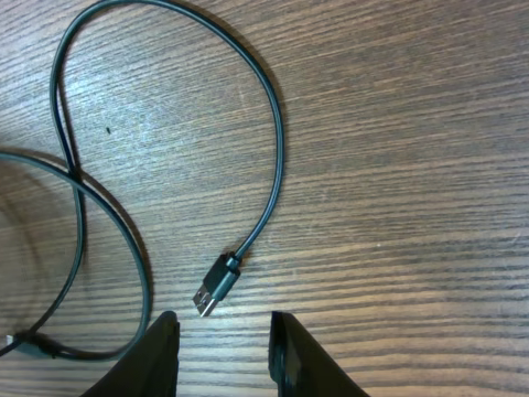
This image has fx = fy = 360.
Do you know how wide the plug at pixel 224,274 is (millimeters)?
13 mm
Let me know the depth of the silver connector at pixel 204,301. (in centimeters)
18.5 cm
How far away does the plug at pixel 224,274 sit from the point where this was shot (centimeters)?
17.2 cm
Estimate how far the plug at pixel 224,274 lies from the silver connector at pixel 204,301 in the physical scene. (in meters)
0.024 m
